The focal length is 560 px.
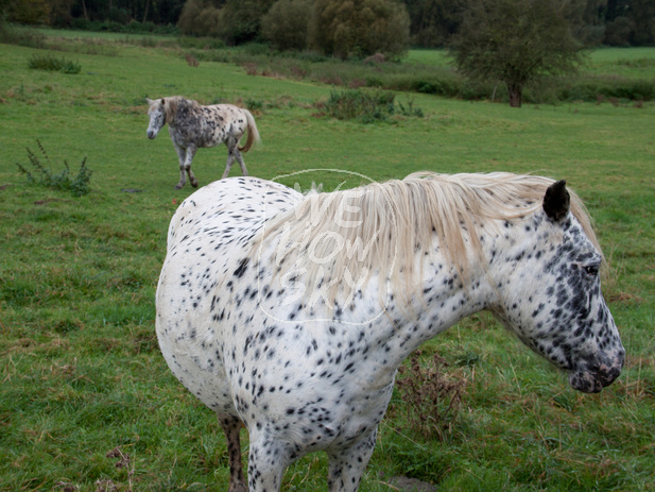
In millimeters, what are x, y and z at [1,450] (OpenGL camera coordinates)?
(-1931, -1208, -3291)

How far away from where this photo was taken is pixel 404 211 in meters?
2.18

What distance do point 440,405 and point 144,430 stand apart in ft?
6.31

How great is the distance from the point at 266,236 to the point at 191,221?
1189 millimetres

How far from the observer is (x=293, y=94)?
1055 inches

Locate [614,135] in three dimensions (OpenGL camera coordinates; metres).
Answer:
(11.64, 4.49, -22.59)

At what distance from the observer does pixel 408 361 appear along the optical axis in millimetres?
4618

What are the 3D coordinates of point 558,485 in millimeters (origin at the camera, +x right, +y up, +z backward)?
(1279, -1320, -3073)

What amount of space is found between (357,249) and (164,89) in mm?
22884

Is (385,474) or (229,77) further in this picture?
(229,77)

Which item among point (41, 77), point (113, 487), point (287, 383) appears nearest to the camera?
point (287, 383)

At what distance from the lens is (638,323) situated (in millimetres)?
5245

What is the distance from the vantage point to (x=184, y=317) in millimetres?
2808

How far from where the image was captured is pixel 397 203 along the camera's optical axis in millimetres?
2198

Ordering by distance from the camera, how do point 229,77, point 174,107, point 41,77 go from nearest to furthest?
1. point 174,107
2. point 41,77
3. point 229,77

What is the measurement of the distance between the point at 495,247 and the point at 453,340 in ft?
9.97

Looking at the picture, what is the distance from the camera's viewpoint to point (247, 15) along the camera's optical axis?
5984cm

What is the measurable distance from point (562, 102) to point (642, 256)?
3261cm

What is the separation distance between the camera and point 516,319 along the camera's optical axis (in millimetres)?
2159

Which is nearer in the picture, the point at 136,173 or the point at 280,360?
the point at 280,360

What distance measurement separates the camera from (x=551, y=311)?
2110 millimetres

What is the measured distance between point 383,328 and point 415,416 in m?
1.81

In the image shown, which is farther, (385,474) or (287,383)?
(385,474)
